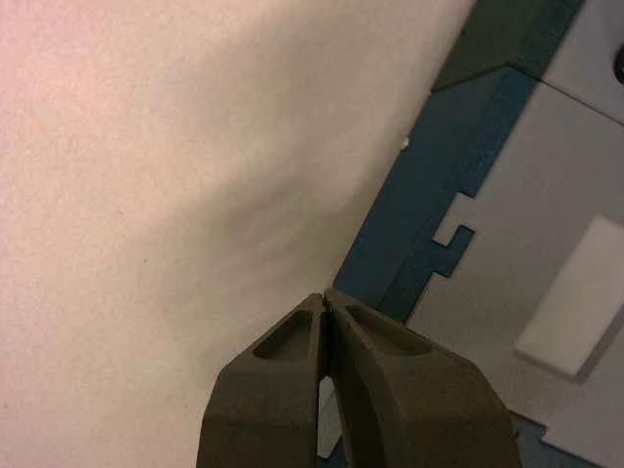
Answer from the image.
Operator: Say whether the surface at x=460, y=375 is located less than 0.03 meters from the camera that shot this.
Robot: No.
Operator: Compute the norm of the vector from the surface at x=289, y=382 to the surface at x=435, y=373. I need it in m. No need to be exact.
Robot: Roughly 0.03 meters in a straight line.
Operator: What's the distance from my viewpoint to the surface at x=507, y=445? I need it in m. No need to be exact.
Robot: Roughly 0.07 meters.
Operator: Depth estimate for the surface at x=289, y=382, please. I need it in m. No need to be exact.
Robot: It's roughly 0.08 meters from the lens.
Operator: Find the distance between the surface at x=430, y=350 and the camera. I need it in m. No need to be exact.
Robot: Around 0.09 meters.
